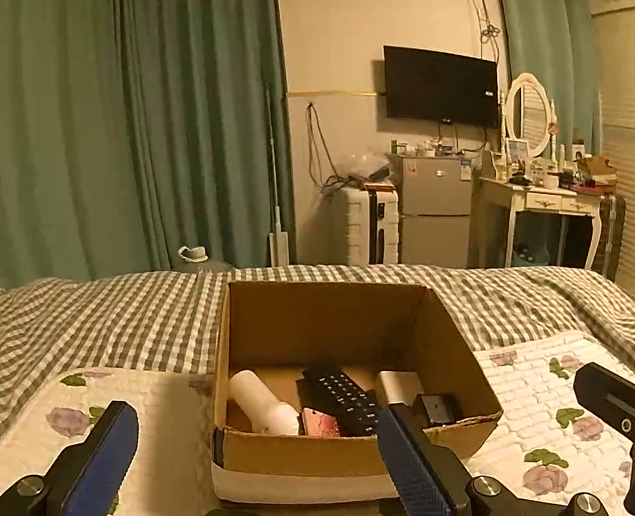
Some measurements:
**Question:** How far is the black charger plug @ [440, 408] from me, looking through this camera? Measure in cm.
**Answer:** About 31.0 centimeters from the camera.

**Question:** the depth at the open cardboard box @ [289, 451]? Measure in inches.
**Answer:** Its depth is about 8.9 inches.

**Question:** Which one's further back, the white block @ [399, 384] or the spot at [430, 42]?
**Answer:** I think the spot at [430, 42].

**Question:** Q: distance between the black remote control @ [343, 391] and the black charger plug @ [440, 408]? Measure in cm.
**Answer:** About 9.6 centimeters.

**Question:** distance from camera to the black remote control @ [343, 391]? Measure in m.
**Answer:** I'd say 0.355 meters.

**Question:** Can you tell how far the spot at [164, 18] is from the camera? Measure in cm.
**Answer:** 191.5 centimeters or so.

